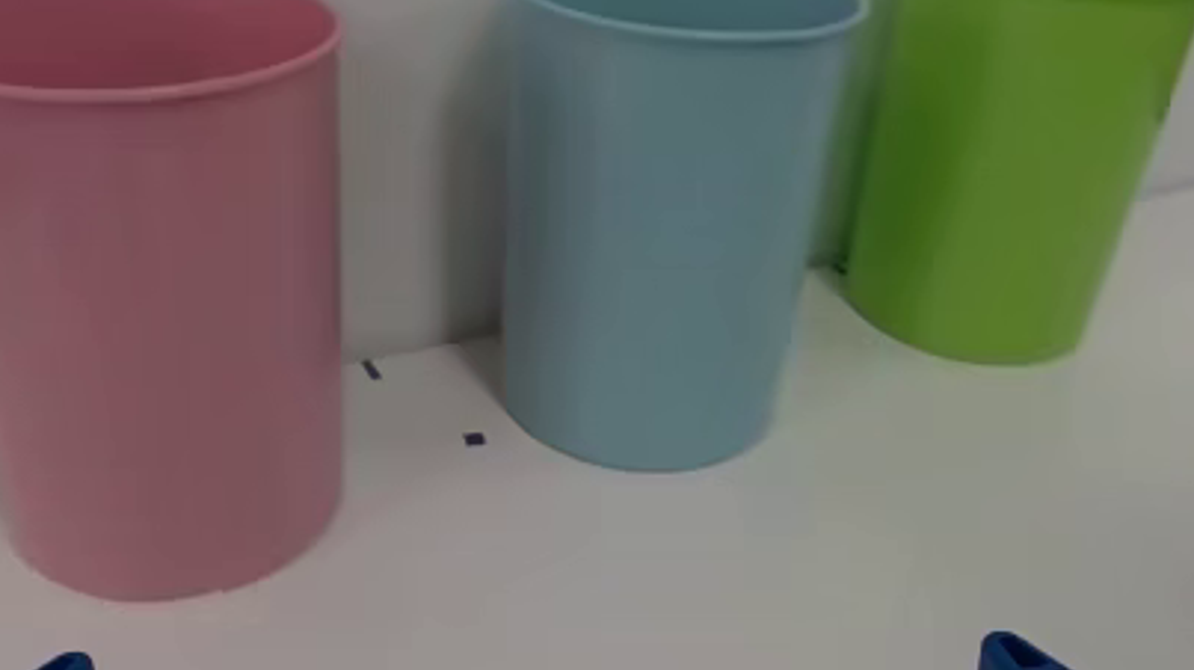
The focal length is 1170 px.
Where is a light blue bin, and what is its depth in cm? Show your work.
Location: (671, 211)
Edge pixels: (504, 183), (811, 230)
Span in pixels = sqrt((811 - 504)**2 + (230 - 183)**2) = 311 px
Physical span ~ 14.7 cm
Depth = focal length * physical span / span in pixels = 1170 * 14.7 / 311 = 55.3 cm
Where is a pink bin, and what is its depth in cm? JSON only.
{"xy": [125, 289], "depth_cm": 41.0}
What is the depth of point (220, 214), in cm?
40.9
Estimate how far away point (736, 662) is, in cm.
47.5
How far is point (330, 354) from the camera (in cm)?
49.8
